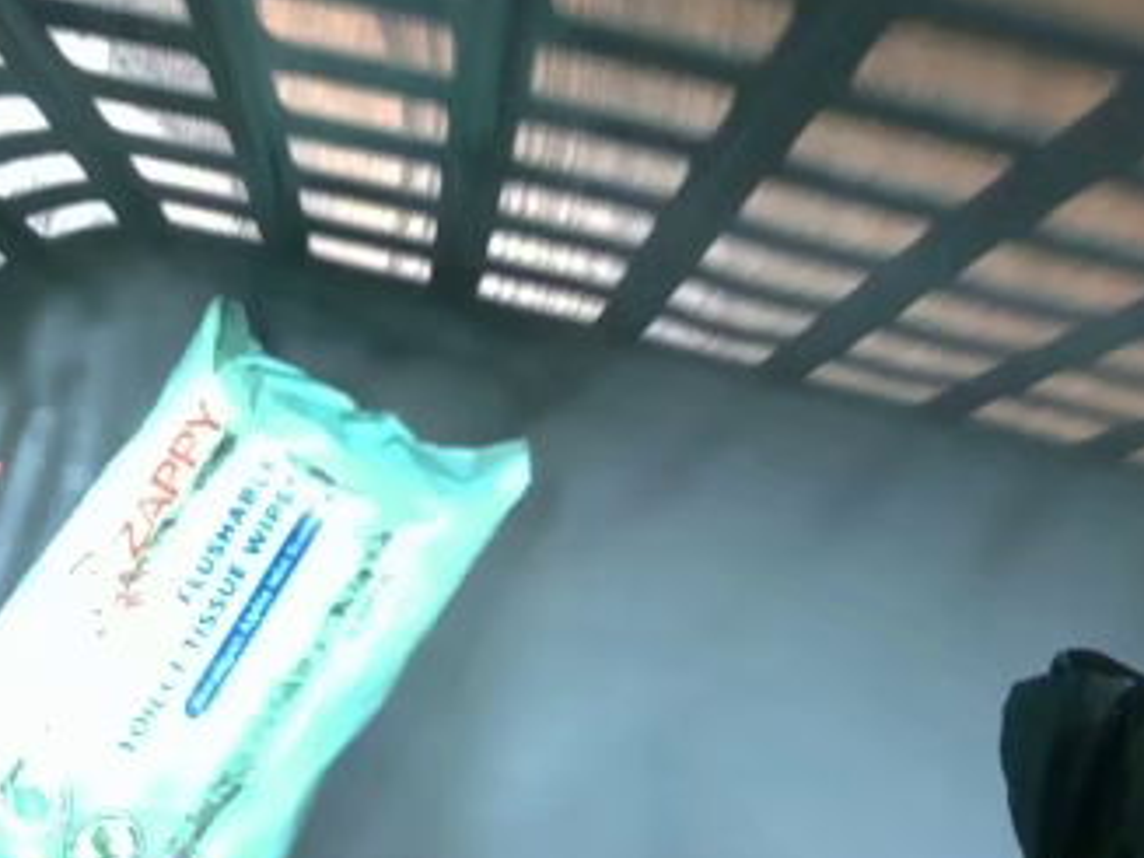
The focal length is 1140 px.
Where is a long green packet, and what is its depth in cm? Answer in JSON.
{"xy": [180, 674], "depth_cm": 21.4}
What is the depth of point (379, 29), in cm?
14.5
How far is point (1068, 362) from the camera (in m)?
0.201
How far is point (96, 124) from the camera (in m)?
0.194
